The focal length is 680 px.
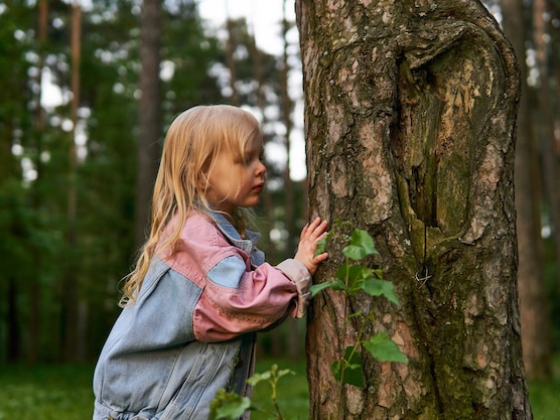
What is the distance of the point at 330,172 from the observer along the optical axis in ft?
8.09

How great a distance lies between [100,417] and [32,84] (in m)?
22.2

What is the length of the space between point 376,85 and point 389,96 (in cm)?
6

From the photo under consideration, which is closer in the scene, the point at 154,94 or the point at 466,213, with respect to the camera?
the point at 466,213

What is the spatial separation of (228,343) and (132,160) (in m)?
18.2

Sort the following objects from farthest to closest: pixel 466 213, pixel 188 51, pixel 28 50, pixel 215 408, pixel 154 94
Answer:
pixel 188 51 > pixel 28 50 > pixel 154 94 > pixel 466 213 > pixel 215 408

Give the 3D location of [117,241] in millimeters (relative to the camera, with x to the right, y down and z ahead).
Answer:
(-4867, 934, 20106)

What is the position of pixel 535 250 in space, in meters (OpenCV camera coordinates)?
(3.69, 0.58, 9.83)

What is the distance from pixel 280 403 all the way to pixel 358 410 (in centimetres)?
595

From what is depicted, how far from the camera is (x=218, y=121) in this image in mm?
2661

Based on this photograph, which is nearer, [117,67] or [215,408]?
[215,408]

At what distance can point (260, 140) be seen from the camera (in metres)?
2.75

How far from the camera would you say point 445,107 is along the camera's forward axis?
7.94 ft

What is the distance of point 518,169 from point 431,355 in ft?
26.4

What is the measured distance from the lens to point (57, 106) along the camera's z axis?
23002mm

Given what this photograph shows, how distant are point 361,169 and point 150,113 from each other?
9.45 metres

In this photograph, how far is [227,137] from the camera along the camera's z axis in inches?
105

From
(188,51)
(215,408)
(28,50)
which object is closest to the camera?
(215,408)

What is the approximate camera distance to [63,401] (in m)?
8.74

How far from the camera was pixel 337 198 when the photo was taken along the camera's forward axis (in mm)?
2425

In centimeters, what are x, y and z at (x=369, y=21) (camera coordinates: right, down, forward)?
(32, -69, 246)

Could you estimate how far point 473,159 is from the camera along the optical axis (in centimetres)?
235

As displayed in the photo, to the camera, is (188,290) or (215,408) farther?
(188,290)
